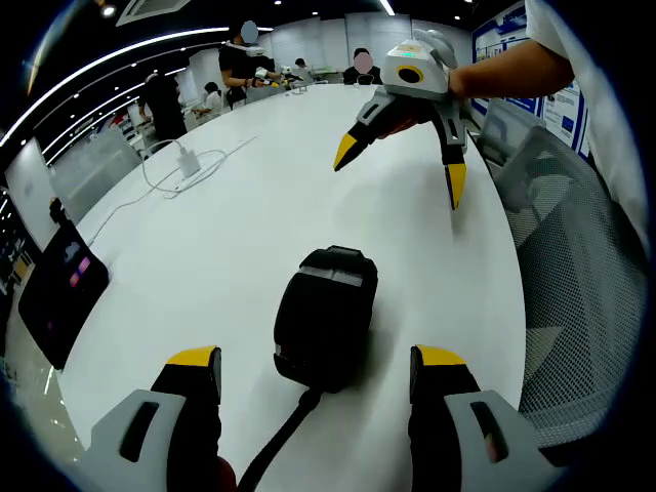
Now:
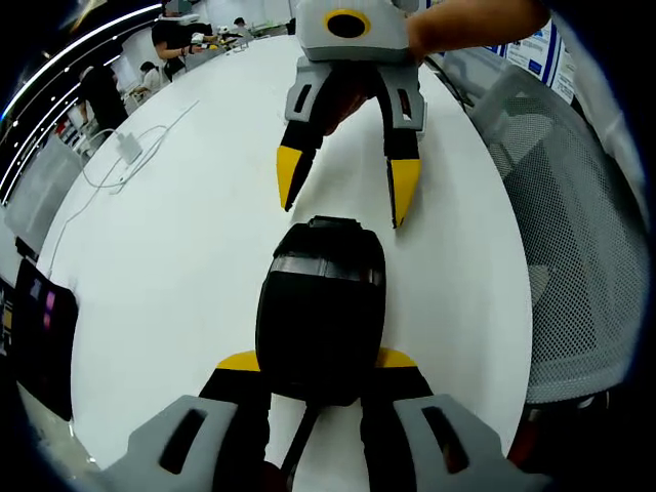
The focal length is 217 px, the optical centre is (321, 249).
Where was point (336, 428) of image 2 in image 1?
[320, 427]
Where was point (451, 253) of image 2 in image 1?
[454, 294]
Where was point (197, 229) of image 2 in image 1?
[242, 243]
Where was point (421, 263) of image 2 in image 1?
[425, 299]
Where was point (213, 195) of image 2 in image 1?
[261, 219]
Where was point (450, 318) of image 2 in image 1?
hidden
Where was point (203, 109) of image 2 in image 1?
[260, 144]
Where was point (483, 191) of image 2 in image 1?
[494, 243]
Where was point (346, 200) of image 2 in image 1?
[370, 241]
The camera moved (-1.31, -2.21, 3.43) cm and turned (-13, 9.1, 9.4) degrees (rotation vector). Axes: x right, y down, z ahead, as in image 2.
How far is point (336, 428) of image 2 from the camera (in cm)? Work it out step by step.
In image 1: (320, 427)
Lens distortion: too large to triangulate
Depth by eye ≈ 10.9 cm
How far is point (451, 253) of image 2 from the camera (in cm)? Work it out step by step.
In image 1: (454, 294)
Lens distortion: too large to triangulate
Depth by eye ≈ 16.4 cm
